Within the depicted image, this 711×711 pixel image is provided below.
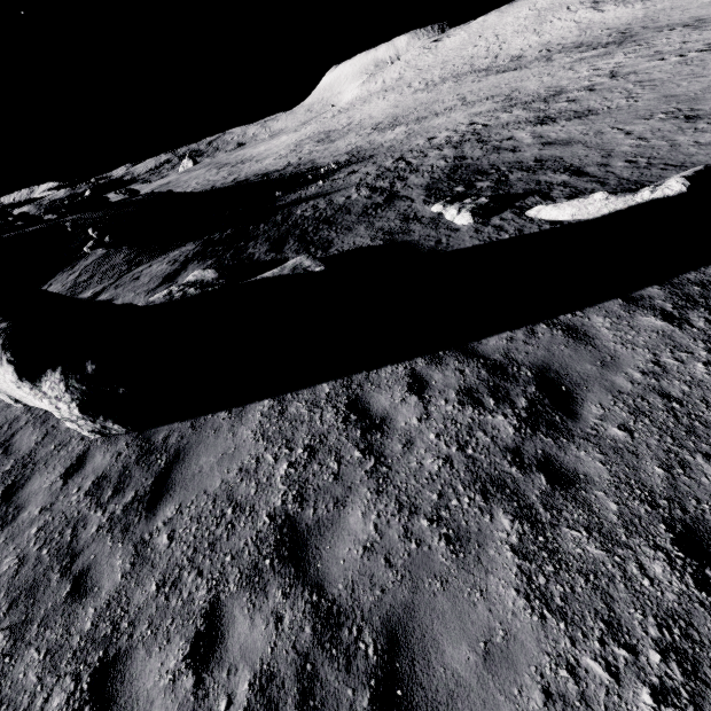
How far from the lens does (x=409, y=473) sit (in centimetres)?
467

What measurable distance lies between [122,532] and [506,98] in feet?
122

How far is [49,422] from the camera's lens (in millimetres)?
7329

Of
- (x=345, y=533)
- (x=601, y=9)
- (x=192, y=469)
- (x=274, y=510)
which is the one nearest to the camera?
(x=345, y=533)

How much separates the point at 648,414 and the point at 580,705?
3.27 metres

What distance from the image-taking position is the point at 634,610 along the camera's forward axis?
314 cm

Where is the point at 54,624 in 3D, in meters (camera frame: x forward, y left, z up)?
(4.15, 3.42, -3.05)

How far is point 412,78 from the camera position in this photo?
60712mm

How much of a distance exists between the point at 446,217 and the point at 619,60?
2749 centimetres

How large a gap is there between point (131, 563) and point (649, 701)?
529 cm

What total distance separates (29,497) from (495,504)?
698cm

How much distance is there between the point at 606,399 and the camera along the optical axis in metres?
4.88

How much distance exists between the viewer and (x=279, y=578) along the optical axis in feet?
13.1

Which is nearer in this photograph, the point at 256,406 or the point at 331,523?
the point at 331,523

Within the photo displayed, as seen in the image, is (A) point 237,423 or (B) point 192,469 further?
(A) point 237,423

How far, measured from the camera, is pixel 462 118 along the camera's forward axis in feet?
94.8

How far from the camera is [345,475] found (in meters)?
4.85

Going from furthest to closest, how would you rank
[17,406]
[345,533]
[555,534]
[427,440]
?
[17,406]
[427,440]
[345,533]
[555,534]

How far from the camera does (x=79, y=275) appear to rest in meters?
14.7

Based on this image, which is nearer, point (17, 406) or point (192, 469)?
point (192, 469)

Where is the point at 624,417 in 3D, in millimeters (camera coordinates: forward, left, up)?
(4608, -3376, -785)

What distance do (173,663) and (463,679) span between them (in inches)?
109

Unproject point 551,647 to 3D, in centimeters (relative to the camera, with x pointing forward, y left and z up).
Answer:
(308, -164, -245)
